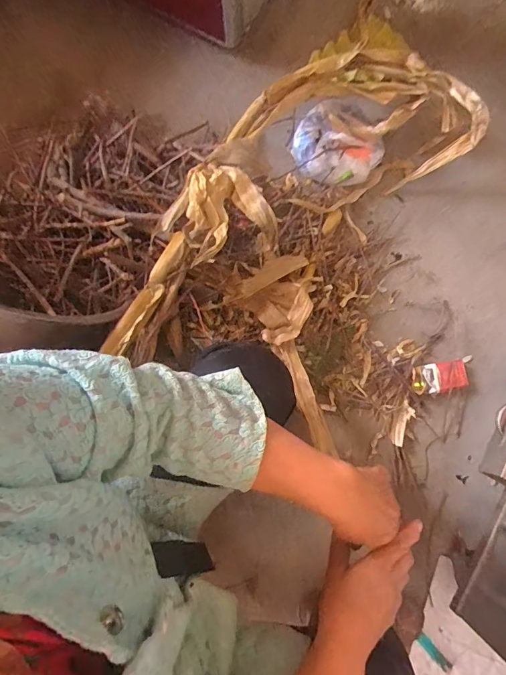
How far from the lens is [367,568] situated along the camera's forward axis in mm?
401

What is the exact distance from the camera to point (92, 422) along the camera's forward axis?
28.4 cm

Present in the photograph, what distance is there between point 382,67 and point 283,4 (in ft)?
0.925

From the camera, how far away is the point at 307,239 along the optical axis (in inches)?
34.19

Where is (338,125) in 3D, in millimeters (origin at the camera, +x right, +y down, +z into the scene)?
(178, -441, 829)

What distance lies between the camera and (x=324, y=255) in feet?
2.840

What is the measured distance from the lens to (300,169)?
0.881 meters

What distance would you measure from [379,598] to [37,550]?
32.4 centimetres

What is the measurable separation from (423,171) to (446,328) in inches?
13.58

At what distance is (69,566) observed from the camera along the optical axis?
9.57 inches

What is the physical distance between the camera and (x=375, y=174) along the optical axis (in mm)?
905

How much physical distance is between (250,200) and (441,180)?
48.4cm

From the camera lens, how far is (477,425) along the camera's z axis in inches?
32.78

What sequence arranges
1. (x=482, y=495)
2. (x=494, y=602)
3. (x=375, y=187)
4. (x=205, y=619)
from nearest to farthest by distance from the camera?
(x=205, y=619), (x=494, y=602), (x=482, y=495), (x=375, y=187)

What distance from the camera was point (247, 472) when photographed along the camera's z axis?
362 millimetres

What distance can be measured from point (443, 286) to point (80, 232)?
2.494ft

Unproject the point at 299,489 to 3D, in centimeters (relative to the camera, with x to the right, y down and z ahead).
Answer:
(4.3, 14.0, 36.7)

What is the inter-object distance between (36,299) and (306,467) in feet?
1.984

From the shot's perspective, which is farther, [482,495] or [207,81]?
[207,81]

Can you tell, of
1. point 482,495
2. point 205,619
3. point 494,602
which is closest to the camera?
point 205,619

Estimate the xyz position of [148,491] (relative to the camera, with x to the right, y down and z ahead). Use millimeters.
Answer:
(-114, 168, 435)

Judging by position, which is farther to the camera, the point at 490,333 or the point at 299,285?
the point at 490,333
